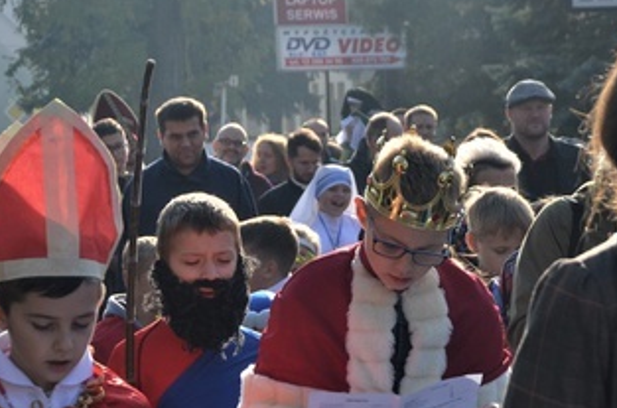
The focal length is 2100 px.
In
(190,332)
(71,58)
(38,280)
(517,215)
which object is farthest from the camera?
(71,58)

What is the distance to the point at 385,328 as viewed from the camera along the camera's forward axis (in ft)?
19.0

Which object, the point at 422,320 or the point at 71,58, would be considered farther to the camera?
the point at 71,58

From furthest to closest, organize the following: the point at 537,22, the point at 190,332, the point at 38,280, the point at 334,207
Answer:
the point at 537,22, the point at 334,207, the point at 190,332, the point at 38,280

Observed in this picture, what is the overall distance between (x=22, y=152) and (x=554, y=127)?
2468 cm

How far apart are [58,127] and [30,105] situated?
4688 centimetres

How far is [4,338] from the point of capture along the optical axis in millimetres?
5318

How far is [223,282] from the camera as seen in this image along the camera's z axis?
23.3 feet

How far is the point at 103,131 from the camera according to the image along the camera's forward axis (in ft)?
41.7

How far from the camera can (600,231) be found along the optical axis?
687 cm

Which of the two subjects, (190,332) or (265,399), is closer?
(265,399)

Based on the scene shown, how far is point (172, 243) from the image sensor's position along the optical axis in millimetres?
7106

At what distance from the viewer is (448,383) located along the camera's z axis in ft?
18.0

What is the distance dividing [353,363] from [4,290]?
1090 mm

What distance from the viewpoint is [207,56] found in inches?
2138

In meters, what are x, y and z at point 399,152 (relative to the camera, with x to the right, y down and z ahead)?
(0.25, -0.14, 5.80)

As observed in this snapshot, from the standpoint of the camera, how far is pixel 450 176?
5.79 metres

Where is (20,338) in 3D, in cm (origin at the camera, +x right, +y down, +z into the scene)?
(-70, 33, 518)

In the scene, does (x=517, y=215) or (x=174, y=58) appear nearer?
(x=517, y=215)

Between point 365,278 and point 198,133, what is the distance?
6.02m

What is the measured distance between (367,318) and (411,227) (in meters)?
0.29

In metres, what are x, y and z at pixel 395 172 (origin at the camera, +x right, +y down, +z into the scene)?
(0.24, -0.09, 5.73)

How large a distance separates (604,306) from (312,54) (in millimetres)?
30776
